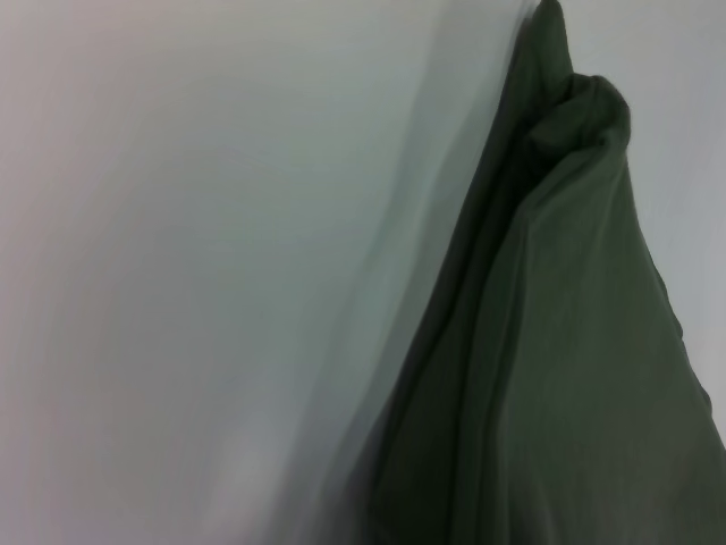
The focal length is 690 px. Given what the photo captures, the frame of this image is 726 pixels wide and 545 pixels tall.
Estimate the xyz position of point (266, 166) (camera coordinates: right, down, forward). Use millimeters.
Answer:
(-19, -24, 147)

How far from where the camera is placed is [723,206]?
49.7 cm

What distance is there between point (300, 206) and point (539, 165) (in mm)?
101

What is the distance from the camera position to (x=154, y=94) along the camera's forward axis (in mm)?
124

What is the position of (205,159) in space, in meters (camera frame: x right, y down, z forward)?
(-0.029, -0.023, 0.134)

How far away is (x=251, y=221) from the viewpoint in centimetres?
14.4

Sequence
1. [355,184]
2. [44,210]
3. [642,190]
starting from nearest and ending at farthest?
1. [44,210]
2. [355,184]
3. [642,190]

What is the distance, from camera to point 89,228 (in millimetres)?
116

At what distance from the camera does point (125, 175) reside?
0.121 m

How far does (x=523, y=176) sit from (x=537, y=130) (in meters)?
0.016

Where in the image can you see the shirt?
(567,342)

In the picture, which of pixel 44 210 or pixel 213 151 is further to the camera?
pixel 213 151

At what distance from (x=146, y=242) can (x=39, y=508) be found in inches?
1.85

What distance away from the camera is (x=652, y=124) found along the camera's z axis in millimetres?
359

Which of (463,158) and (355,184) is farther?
(463,158)

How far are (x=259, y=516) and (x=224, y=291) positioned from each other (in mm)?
51

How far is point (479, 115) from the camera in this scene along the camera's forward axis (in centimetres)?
21.7

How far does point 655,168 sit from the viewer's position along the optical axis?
0.367 m
